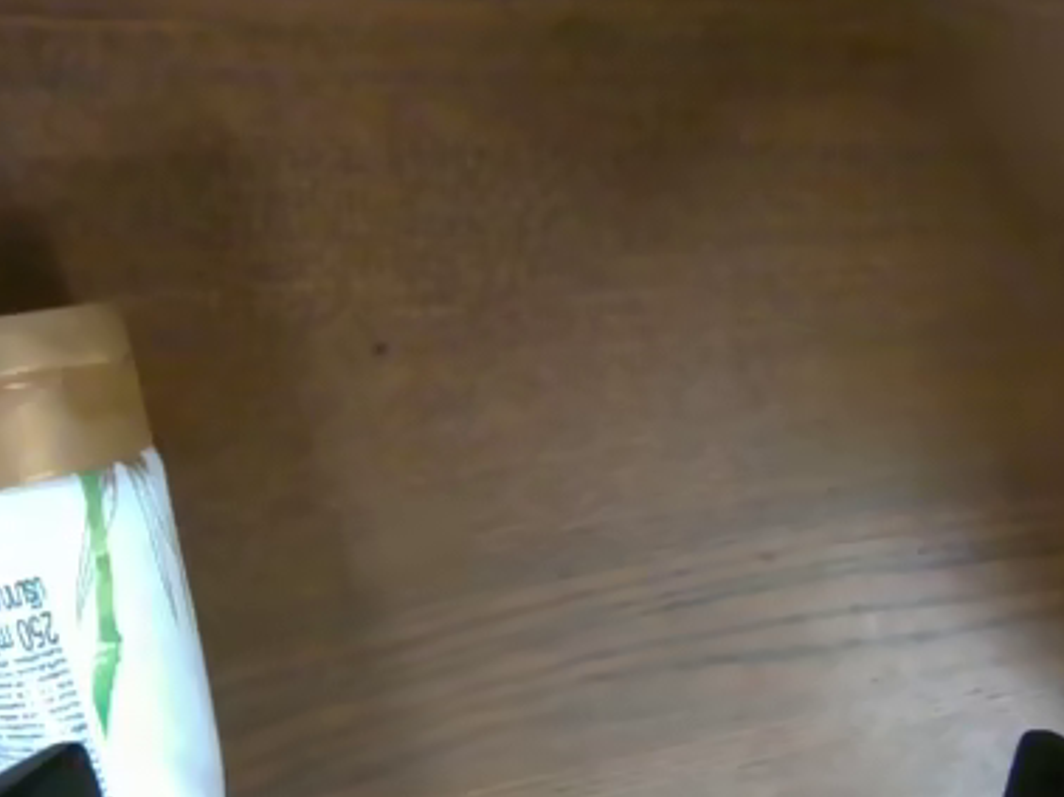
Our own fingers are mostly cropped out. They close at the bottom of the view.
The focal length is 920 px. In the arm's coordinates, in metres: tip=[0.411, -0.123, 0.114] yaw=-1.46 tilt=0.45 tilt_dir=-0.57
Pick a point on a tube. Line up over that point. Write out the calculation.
Tube: pixel (38, 635)
Where the gripper would land: (401, 552)
Error right in the image ≈ -0.064 m
Error up in the image ≈ 0.000 m
Image right, in the arm's axes = (cos(yaw), sin(yaw)) = (cos(-1.46), sin(-1.46)) = (0.111, -0.994)
Image up, in the arm's axes = (-sin(yaw), cos(yaw)) = (0.994, 0.111)
Move = error right × image right + error up × image up = -0.064 × (0.111, -0.994) + 0.000 × (0.994, 0.111) = (-0.007, 0.064) m
New position = tip + move = (0.411, -0.123) + (-0.007, 0.064) = (0.404, -0.059) m
Length of the move = √((-0.007)² + 0.064²) = 0.064 m
Already lined up (within 0.02 m)? 0.064 ≥ 0.02, so no
